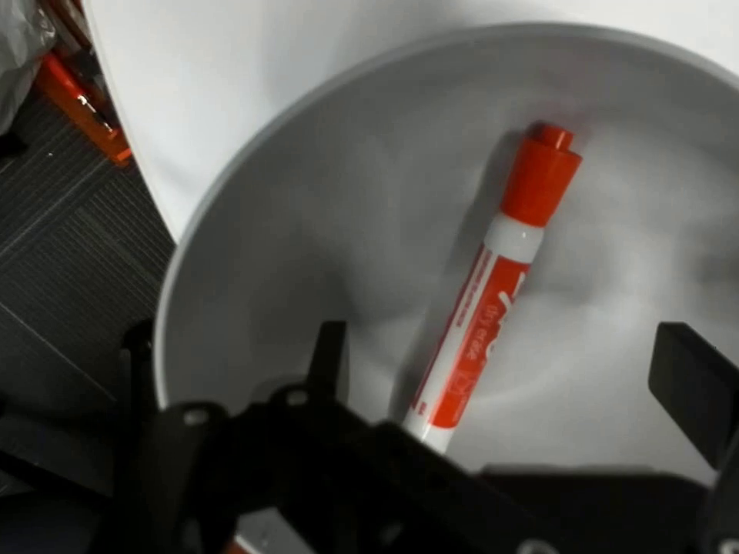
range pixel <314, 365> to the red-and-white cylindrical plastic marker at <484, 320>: 3 in.
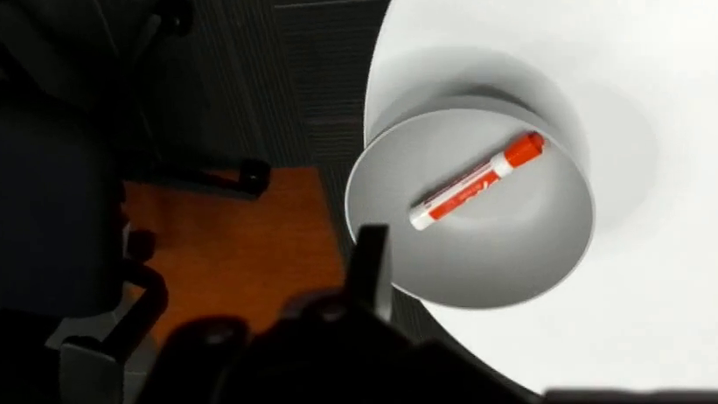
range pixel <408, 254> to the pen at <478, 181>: 3 in.
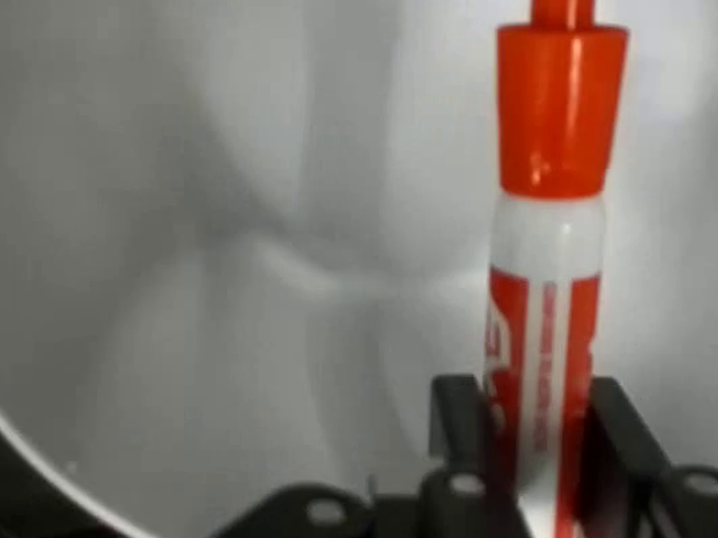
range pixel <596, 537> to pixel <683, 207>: 3 in.
